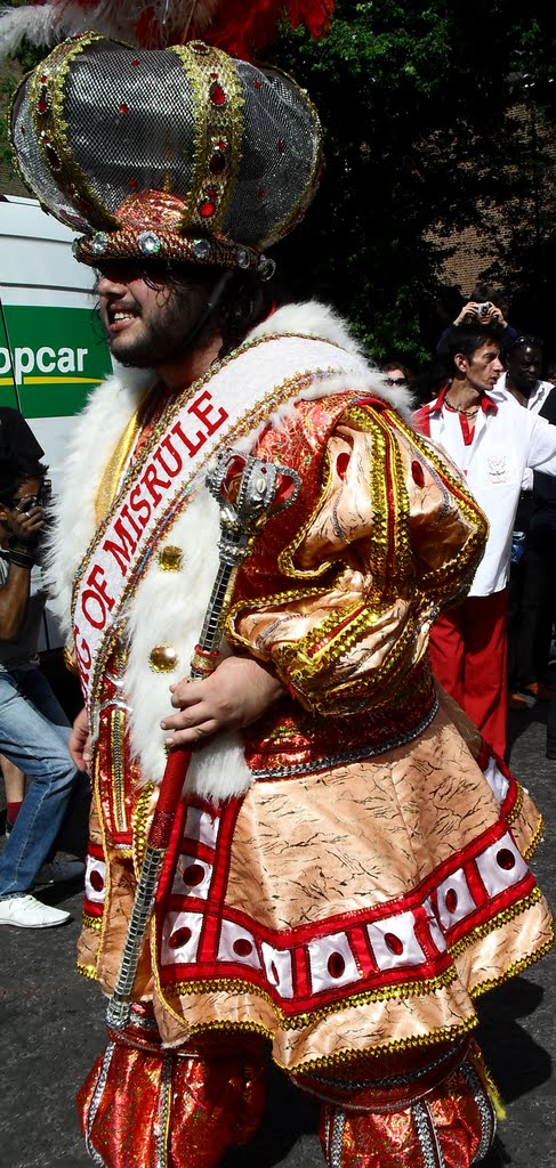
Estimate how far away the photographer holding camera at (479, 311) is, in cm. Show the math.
Endpoints: (440, 336), (518, 335)
Actual size ~ 31.6 cm
Size in the image = sqrt((518 - 440)**2 + (336 - 335)**2) = 78 px
Focal length ~ 1110 px
Distance = focal length * actual size / size in the image = 1110 * 31.6 / 78 = 449.7 cm
